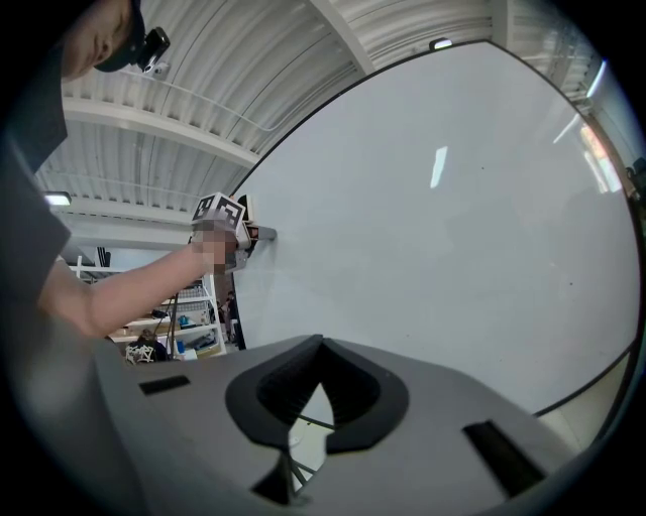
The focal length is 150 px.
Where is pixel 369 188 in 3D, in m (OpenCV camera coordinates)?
(0.091, -0.128, 0.270)

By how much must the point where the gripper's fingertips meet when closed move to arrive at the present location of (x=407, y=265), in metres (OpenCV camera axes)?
(0.145, -0.038, 0.122)

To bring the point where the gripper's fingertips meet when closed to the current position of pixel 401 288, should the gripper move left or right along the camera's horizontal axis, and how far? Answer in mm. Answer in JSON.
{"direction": "right", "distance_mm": 137}

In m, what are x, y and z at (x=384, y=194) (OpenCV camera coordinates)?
(0.112, -0.113, 0.255)

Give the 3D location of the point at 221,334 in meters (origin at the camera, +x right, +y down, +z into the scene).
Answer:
(-1.526, 1.185, 1.920)

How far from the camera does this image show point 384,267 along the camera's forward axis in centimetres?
25.0

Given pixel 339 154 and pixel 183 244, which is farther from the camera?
pixel 183 244

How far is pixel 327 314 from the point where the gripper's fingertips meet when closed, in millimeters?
215

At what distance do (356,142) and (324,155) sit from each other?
8.7 centimetres

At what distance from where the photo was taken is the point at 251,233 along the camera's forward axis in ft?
1.022

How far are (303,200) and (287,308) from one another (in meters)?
0.282

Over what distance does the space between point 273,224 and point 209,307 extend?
269.3 cm

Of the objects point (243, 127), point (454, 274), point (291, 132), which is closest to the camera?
point (454, 274)

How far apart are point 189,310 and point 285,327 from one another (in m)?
2.664

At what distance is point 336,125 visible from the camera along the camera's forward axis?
1.053 feet

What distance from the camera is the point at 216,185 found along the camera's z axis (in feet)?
6.290

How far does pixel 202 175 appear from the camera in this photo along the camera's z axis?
1.636 m

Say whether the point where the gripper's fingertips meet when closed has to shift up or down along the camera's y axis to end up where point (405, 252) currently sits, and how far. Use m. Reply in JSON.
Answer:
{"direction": "up", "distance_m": 0.059}

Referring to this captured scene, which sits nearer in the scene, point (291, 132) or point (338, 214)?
point (338, 214)

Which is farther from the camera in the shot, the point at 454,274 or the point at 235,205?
the point at 235,205

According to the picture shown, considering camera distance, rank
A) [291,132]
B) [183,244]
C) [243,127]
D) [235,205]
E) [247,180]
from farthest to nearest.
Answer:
[183,244] → [243,127] → [247,180] → [291,132] → [235,205]

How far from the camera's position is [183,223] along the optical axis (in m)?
2.127

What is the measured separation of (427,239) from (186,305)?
119.43 inches

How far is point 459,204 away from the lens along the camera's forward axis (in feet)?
0.600

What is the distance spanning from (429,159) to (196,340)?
9.947 ft

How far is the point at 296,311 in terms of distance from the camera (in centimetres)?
36.0

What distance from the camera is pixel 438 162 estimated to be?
0.198 m
